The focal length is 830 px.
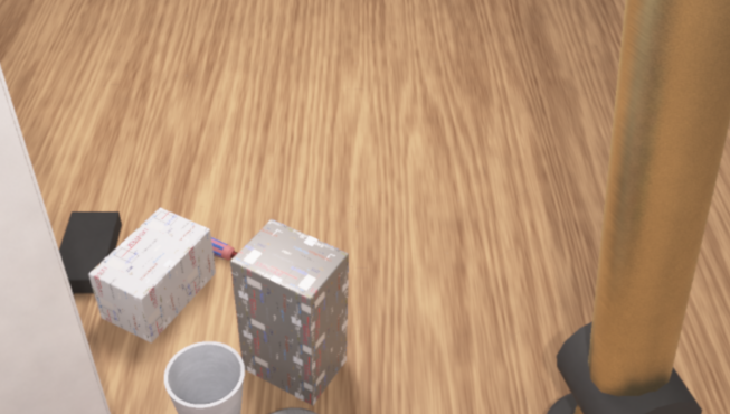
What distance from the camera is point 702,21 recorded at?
41.6 centimetres

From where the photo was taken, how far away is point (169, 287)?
2.878 ft

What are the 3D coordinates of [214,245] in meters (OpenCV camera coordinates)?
(-0.176, 0.045, 0.970)

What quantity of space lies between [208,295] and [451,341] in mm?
276

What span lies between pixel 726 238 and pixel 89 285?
0.761 meters

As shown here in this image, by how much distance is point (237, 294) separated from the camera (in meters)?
0.782

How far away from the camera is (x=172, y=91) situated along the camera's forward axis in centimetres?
121.9

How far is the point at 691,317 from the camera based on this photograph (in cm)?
93.3

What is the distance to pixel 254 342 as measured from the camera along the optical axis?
82.0 cm

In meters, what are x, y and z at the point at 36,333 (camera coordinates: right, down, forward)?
(-0.230, 0.089, 0.582)

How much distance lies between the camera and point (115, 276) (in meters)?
0.857

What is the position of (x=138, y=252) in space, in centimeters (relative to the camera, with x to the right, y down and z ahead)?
(-24.1, 4.8, 88.3)

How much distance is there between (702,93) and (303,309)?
40.4 centimetres

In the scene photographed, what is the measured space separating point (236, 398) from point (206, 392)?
7.4 cm

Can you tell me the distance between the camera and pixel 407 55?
51.45 inches

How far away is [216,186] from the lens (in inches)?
42.11
